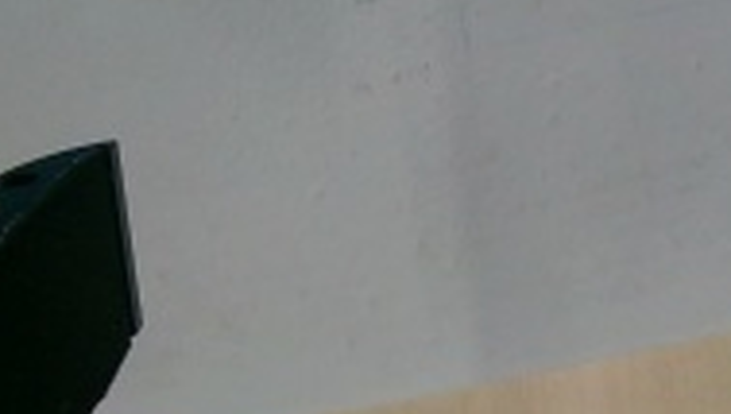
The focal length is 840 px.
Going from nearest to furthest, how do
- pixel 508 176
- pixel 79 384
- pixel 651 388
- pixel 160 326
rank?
1. pixel 79 384
2. pixel 508 176
3. pixel 160 326
4. pixel 651 388

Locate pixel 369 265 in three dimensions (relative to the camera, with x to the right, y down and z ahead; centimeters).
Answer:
(0.2, 1.9, 28.9)

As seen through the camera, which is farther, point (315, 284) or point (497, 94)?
point (315, 284)

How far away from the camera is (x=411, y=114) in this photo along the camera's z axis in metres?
0.266

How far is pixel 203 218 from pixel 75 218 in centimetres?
18.9

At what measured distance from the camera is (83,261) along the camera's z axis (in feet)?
0.309

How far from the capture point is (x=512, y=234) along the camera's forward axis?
0.936 feet

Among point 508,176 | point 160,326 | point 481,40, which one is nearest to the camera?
point 481,40

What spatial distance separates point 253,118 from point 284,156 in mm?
16

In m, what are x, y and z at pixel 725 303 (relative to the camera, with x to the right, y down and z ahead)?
(0.131, 0.035, 0.301)

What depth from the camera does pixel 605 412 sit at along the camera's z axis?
0.342 m

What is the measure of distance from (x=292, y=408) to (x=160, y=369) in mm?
48

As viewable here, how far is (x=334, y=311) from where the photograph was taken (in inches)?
11.67

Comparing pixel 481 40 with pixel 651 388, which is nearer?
pixel 481 40

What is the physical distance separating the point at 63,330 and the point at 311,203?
0.190 meters

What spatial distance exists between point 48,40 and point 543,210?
6.48 inches

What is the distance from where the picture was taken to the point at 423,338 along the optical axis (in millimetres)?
302

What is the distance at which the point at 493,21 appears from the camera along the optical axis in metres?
0.253

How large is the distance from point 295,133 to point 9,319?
19.2 centimetres

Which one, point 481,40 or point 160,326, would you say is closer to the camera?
point 481,40

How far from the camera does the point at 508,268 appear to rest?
291mm

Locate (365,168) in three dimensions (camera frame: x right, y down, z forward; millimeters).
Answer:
(0, -13, 274)

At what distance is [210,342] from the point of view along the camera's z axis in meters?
0.300
